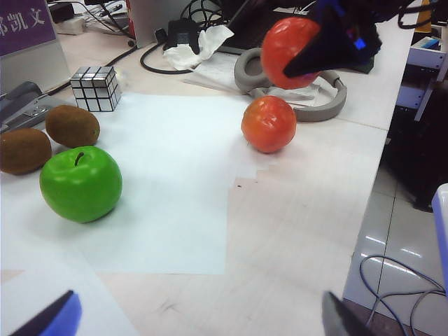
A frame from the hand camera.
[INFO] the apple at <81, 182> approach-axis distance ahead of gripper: 20.6 centimetres
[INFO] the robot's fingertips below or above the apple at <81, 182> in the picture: below
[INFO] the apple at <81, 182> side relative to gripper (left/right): left
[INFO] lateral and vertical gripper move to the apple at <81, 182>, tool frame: left: 14.1 centimetres; down: 8.7 centimetres
